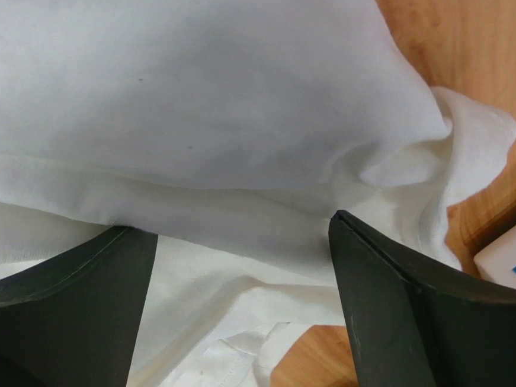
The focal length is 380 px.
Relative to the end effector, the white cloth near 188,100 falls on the left.
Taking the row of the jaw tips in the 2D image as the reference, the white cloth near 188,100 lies above it.
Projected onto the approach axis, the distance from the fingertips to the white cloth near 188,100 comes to 1.7 centimetres.
